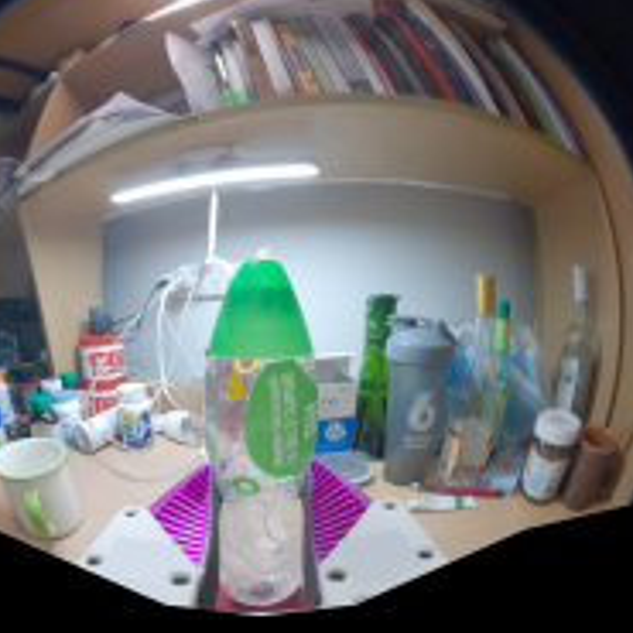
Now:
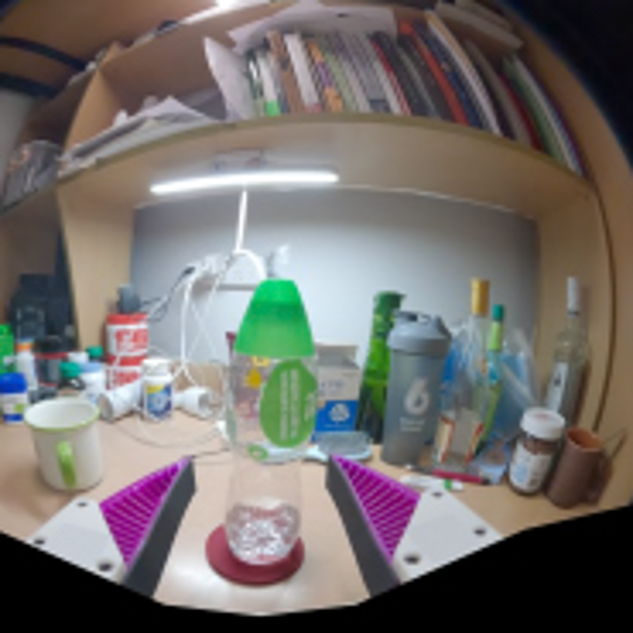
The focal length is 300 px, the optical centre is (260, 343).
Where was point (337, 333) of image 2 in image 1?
[328, 345]
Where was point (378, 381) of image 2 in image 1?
[375, 393]
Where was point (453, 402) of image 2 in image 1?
[459, 410]
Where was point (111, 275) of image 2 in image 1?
[82, 294]
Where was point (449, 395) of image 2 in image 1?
[456, 403]
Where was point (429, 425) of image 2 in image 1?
[435, 440]
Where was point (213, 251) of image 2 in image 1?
[187, 262]
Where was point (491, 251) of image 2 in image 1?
[485, 241]
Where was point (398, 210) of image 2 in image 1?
[384, 203]
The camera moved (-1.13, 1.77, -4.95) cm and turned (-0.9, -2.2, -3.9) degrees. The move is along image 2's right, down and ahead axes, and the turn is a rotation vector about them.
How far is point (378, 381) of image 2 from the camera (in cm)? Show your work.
In image 1: (375, 393)
Lens distortion: too large to triangulate
Depth by eye ≈ 46.6 cm
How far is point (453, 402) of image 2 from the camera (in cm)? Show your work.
In image 1: (459, 410)
Lens distortion: too large to triangulate
Depth by eye ≈ 34.7 cm
